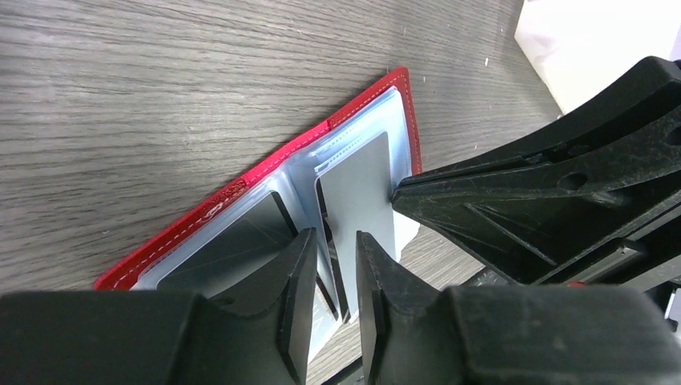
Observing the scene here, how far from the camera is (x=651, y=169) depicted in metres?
0.114

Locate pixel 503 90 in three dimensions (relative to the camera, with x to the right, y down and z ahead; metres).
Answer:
(0.134, -0.084, 0.282)

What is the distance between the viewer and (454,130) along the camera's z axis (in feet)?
0.783

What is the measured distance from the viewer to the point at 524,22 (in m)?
0.262

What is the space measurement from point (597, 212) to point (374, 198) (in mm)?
95

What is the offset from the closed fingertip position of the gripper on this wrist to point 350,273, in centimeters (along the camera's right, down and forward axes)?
(0.8, 2.3, 2.7)

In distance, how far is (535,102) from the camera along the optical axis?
0.343 metres

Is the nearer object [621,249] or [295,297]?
[295,297]

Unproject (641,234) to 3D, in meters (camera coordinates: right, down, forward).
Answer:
(0.116, 0.016, 0.132)

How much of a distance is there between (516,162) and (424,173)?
43 millimetres

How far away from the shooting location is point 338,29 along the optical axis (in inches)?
5.75

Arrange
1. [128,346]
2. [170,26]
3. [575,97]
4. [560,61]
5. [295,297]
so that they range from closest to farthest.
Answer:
1. [128,346]
2. [295,297]
3. [170,26]
4. [560,61]
5. [575,97]

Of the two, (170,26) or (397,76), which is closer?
(170,26)

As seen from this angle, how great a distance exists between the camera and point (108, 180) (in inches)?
3.92

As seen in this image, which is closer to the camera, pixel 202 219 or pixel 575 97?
pixel 202 219

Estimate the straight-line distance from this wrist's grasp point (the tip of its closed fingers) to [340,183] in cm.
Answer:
2.4

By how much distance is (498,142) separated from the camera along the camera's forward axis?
0.983 feet

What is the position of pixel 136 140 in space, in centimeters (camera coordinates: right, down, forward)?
(-6.1, -1.6, 10.2)

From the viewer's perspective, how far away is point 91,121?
93mm

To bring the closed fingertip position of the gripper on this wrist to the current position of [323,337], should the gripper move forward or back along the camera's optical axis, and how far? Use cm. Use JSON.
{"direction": "forward", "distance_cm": 3.1}

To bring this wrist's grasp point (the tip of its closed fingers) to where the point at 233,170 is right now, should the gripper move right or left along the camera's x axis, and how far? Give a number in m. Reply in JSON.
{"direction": "left", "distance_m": 0.036}

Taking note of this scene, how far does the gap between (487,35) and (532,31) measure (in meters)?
0.045

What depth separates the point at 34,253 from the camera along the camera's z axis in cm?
9.1

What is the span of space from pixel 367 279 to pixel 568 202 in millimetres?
107

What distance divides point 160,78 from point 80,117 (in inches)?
0.94

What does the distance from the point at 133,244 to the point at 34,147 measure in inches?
1.47

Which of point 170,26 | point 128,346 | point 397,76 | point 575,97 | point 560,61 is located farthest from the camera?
point 575,97
